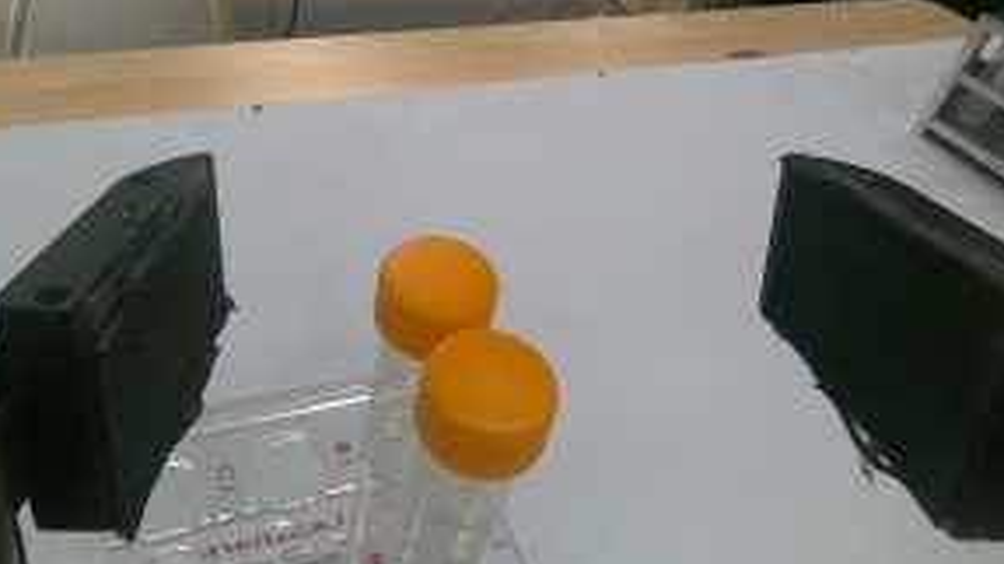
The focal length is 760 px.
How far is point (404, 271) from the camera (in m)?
0.130
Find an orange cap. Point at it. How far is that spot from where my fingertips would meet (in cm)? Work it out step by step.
Where the fingertips would meet: at (482, 202), depth ~ 11.2 cm
Orange cap: at (484, 408), depth ~ 10.9 cm
Ahead = object depth - fingertip depth = 10.9 - 11.2 = -0.3 cm
Right of the fingertips ~ 0.0 cm
Down from the fingertips ~ 2.9 cm
Straight-line distance = sqrt(ahead**2 + right**2 + down**2) = sqrt((-0.3)**2 + 0.0**2 + 2.9**2) = 2.9 cm
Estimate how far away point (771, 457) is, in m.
0.251
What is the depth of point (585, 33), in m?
0.533
